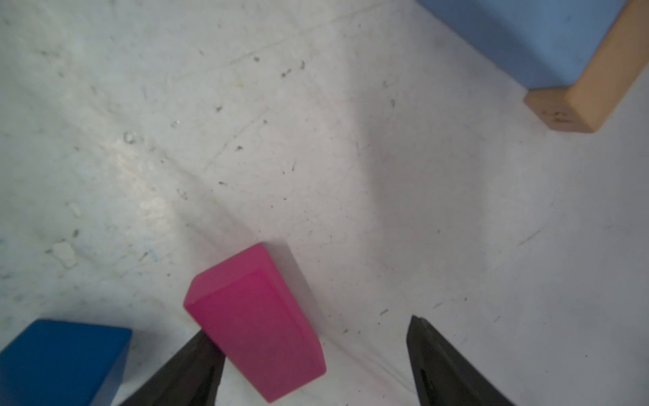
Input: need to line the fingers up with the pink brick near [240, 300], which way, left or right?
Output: left
